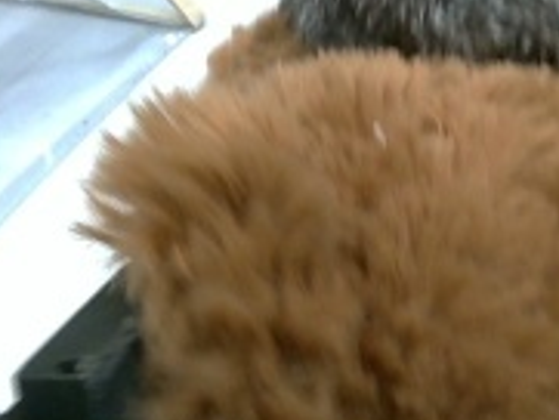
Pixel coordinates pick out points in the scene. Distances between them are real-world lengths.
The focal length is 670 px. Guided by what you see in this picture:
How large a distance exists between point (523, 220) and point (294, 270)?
0.093 feet

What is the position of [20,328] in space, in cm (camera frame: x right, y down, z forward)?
(-8.4, 3.9, 23.4)

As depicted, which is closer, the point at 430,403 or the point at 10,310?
the point at 430,403

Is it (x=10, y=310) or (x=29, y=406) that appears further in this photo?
(x=10, y=310)

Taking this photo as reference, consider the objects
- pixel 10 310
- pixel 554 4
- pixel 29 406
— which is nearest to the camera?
pixel 29 406

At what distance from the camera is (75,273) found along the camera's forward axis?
24.9 cm

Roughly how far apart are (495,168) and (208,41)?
28.2cm

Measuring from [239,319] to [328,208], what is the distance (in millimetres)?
17

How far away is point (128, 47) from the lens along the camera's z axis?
349 mm

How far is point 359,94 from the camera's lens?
90 mm

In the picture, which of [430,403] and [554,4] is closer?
[430,403]

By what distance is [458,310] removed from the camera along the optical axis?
0.07m

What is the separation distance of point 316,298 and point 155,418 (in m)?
0.02

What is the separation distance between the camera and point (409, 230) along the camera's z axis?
0.08 meters

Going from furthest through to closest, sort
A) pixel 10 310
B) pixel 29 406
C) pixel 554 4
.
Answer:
pixel 10 310
pixel 554 4
pixel 29 406

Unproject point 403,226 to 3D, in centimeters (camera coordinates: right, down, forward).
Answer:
(1.5, 0.2, 7.8)

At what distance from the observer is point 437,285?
0.07 metres

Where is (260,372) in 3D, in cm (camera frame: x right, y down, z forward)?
(-0.2, 1.7, 7.2)

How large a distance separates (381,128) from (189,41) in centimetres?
27.8

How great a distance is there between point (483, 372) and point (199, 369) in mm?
31

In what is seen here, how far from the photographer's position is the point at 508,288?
2.93 inches

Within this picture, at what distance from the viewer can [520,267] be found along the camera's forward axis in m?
0.08

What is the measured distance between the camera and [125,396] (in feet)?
0.24
